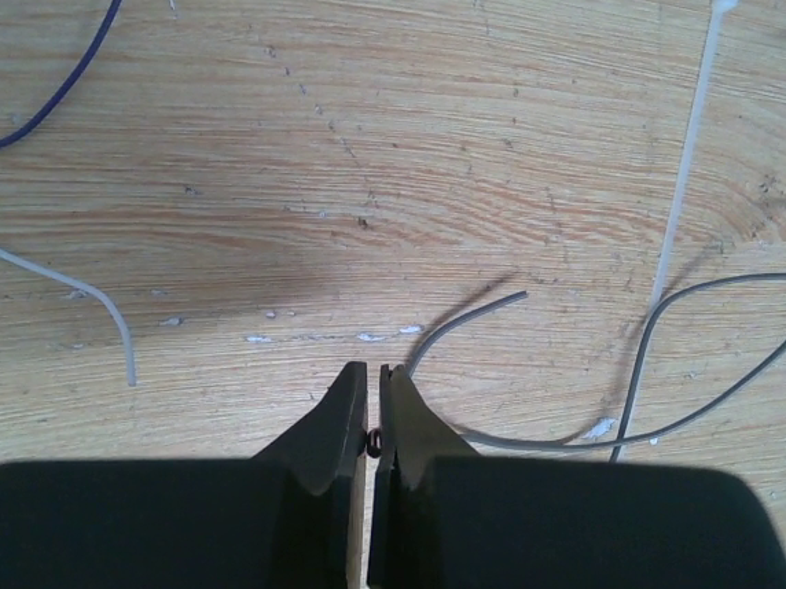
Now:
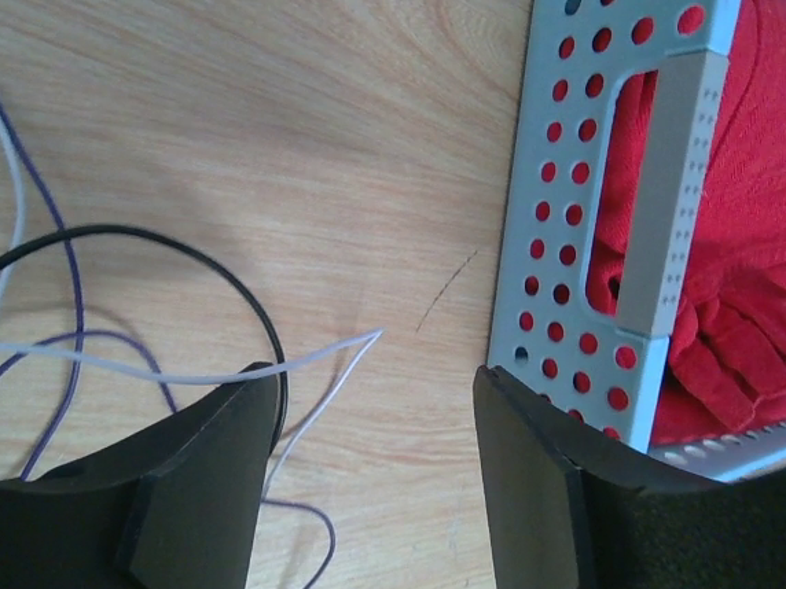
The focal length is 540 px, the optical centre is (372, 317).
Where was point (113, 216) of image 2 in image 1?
out of view
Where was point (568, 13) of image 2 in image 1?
out of view
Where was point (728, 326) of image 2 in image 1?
out of view
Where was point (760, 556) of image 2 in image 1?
on the gripper
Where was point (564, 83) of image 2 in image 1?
out of view
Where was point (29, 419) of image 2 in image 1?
out of view
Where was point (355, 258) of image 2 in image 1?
out of view
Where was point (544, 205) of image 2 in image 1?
out of view
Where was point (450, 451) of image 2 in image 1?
out of view
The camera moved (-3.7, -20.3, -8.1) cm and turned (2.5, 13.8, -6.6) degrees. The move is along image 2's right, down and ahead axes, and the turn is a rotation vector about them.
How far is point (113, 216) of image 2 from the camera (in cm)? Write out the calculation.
In image 1: out of view, so can't triangulate
Depth ≈ 14.8 cm
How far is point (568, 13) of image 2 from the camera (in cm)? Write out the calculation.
In image 1: out of view, so can't triangulate
Depth ≈ 19.4 cm
